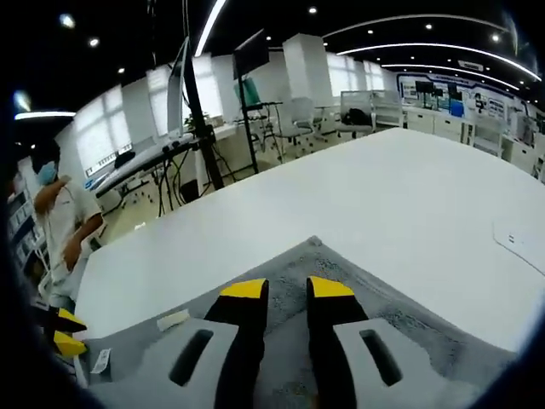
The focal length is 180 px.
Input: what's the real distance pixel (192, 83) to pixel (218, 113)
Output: 153.4 in
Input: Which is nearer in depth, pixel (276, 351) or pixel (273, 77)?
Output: pixel (276, 351)
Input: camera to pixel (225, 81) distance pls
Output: 138.6 in
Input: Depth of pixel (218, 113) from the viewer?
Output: 146.7 in
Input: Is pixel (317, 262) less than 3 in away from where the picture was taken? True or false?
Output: false
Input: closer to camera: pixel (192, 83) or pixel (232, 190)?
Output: pixel (232, 190)
